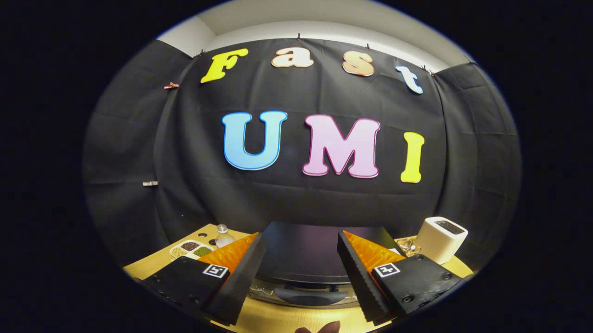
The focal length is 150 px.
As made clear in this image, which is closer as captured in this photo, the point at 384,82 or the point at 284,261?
the point at 284,261

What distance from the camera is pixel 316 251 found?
0.820ft

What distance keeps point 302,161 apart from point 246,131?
31.6 cm

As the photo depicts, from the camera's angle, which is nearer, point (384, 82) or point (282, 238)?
point (282, 238)

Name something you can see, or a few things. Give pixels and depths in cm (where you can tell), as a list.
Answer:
- light wooden table (278,319)
- dark toaster oven (305,252): 24.8 cm
- compartment tray (191,249): 36.3 cm
- white box-shaped container (440,238)
- small clear bottle (223,236)

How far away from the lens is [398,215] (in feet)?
2.143

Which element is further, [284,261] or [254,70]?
[254,70]

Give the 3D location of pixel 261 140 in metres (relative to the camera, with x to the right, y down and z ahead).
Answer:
(-0.182, -0.170, 0.667)

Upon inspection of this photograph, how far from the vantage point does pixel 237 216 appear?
691 mm

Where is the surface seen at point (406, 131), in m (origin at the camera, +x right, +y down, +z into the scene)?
(0.550, -0.246, 0.627)

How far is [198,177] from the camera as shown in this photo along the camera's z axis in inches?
26.02

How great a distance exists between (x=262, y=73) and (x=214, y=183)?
0.722 m

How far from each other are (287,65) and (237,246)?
2.989ft

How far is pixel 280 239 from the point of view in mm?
290

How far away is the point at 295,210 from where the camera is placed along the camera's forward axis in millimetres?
680

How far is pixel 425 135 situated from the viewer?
2.035ft

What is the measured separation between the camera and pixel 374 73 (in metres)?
0.610

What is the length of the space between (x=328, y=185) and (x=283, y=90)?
571mm
